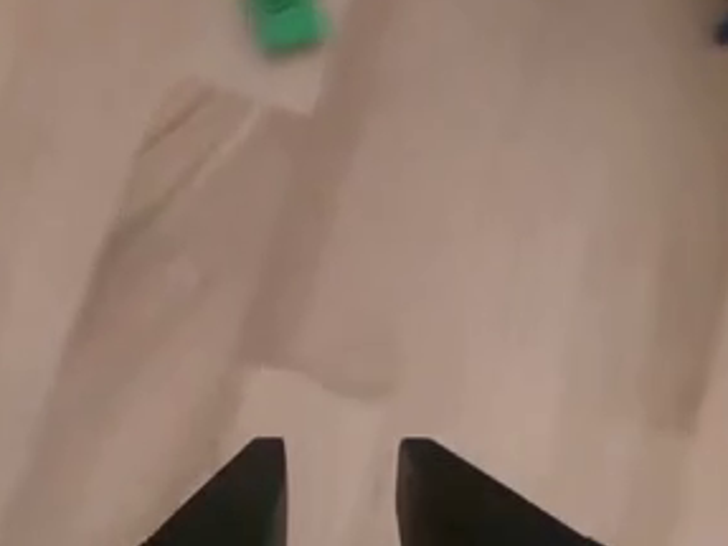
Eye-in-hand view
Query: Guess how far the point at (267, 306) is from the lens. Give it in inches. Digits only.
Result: 9.5
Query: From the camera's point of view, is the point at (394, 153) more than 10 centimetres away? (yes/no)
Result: Yes
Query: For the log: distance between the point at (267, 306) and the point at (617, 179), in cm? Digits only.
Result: 11.9
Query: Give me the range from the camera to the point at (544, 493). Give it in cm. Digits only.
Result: 24.2
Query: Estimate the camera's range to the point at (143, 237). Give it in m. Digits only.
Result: 0.239
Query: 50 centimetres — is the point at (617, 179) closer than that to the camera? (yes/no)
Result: Yes
